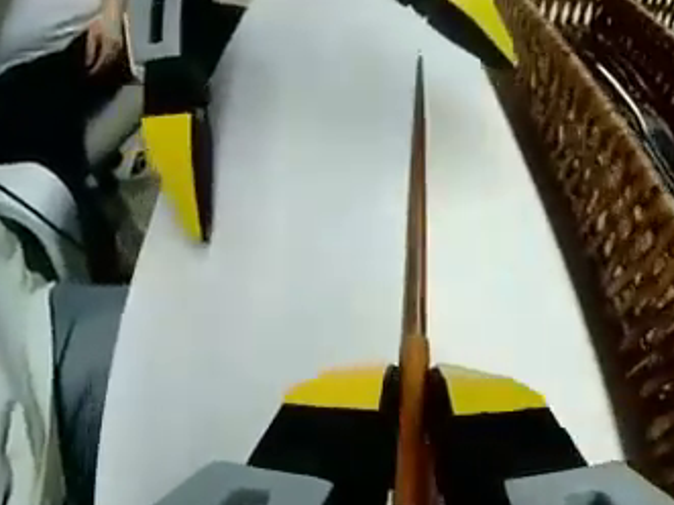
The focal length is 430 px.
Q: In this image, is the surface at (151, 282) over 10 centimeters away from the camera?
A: Yes
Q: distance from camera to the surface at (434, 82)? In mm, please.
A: Roughly 230 millimeters
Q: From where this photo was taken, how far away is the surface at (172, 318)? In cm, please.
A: Roughly 15.4 centimeters
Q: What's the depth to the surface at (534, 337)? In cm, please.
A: Roughly 13.5 centimeters
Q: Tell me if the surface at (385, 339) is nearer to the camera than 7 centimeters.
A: No
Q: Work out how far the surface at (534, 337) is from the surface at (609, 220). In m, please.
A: Roughly 0.048 meters
